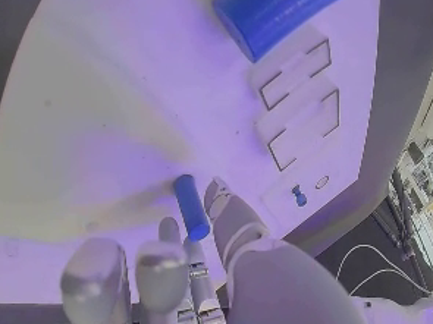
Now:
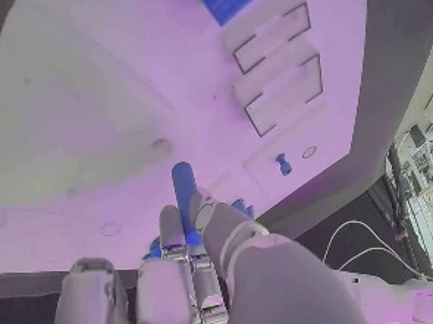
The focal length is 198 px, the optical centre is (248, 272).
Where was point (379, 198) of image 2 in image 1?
[384, 220]
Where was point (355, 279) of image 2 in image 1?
[368, 303]
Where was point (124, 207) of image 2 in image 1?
[141, 242]
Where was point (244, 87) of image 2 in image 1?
[267, 123]
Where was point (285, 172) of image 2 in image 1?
[300, 203]
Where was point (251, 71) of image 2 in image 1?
[275, 107]
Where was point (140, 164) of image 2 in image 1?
[160, 200]
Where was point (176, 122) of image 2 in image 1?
[199, 157]
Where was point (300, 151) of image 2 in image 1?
[313, 182]
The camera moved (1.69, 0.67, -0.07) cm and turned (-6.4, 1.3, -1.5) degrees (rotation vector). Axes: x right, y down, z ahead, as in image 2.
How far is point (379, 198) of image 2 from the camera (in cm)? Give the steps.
In image 1: (384, 220)
Lens distortion: too large to triangulate
Depth by eye: about 66.9 cm
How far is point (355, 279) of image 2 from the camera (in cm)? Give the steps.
In image 1: (368, 303)
Lens distortion: too large to triangulate
Depth by eye: about 38.2 cm
